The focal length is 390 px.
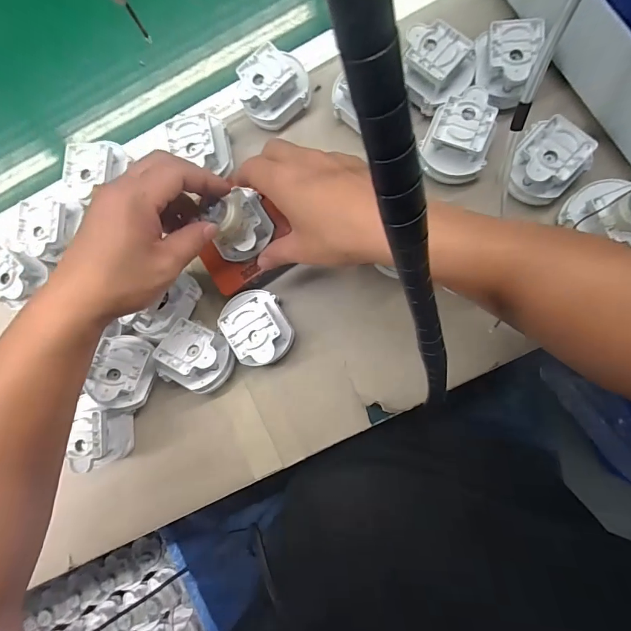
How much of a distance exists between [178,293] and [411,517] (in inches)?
10.98

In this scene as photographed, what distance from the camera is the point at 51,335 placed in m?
0.240

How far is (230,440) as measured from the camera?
1.253ft

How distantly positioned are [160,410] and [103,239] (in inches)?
8.17

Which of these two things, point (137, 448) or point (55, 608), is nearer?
point (137, 448)

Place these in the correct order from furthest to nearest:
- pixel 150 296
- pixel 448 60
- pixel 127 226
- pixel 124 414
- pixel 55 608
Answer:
pixel 55 608, pixel 124 414, pixel 448 60, pixel 150 296, pixel 127 226

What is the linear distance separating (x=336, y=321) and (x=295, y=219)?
5.41 inches

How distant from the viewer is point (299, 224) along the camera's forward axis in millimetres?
278

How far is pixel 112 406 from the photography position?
36.5cm

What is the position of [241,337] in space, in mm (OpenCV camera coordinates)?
(-66, 20, 352)

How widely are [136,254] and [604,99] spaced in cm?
39.0

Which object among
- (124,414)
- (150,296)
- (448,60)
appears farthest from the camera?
(124,414)

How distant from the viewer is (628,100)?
0.317m

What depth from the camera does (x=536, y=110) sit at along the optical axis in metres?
0.389

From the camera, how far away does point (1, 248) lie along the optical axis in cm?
38.3

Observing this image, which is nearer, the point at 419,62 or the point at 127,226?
the point at 127,226

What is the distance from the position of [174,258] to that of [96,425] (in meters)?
0.191

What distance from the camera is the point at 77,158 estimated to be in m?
0.383

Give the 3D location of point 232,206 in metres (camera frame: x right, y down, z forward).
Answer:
(-0.067, -0.088, 0.316)

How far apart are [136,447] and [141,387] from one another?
66 mm

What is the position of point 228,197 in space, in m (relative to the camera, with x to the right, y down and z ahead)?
(-0.069, -0.094, 0.313)

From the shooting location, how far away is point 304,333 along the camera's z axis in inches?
15.56
